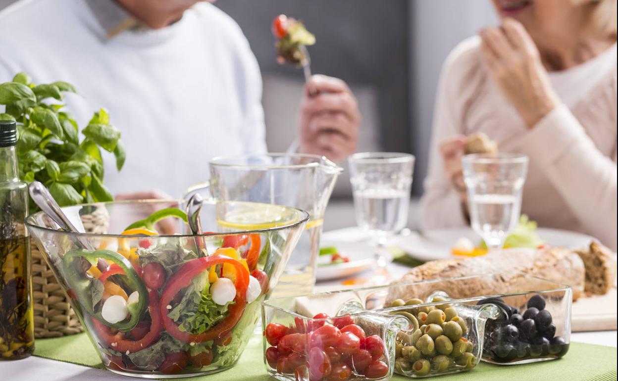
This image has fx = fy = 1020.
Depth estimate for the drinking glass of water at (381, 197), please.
129.5 cm.
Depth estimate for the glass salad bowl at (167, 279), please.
88.1 cm.
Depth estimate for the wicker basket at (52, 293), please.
103.8 cm.
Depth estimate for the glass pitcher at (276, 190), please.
108.1 cm.
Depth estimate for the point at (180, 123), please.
184.2 cm.
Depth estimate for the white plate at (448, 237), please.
150.6 cm.
